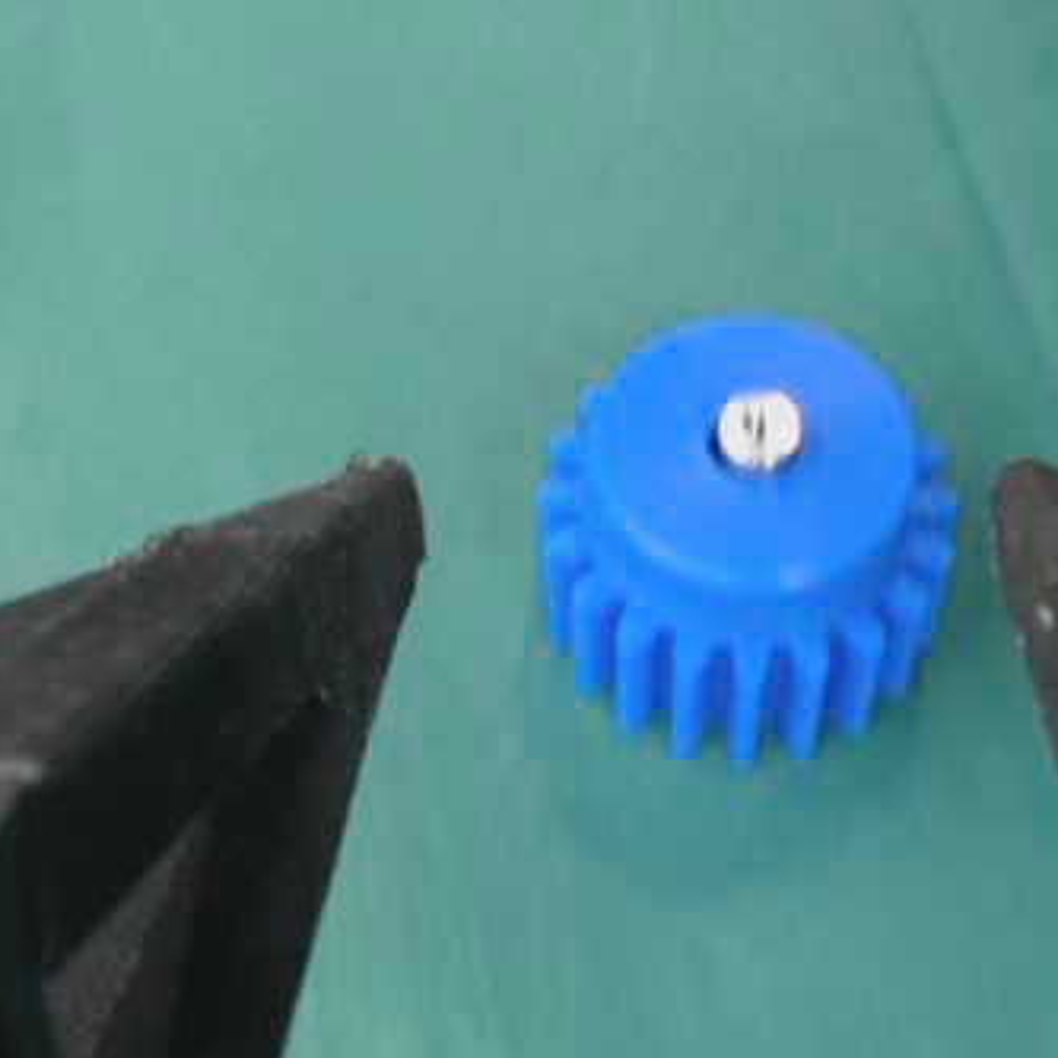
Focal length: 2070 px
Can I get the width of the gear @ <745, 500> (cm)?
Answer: My estimate is 6.2 cm.
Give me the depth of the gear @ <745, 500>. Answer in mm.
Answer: The gear @ <745, 500> sits about 297 mm away.
